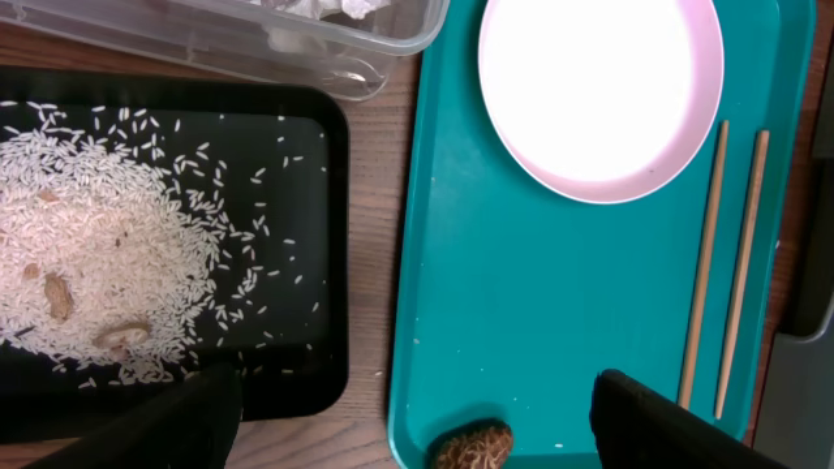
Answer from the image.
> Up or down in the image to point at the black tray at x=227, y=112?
up
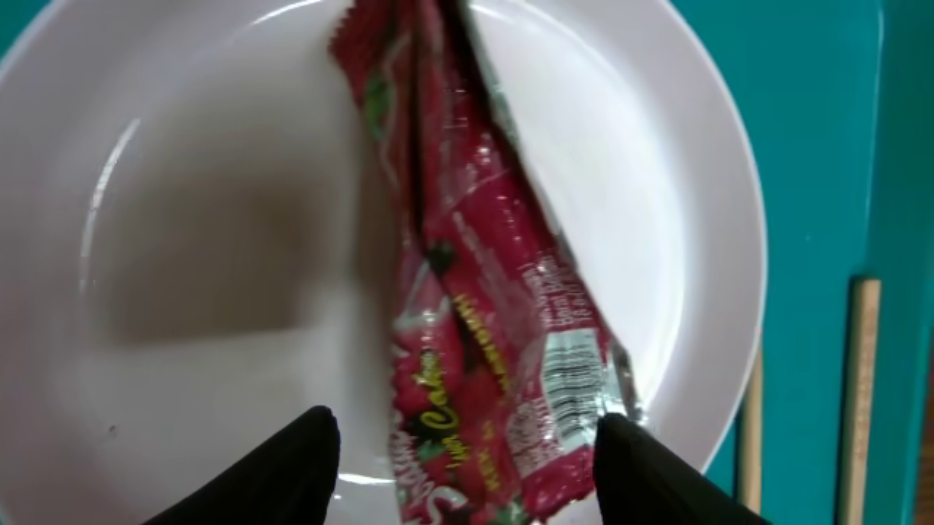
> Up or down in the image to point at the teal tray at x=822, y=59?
up
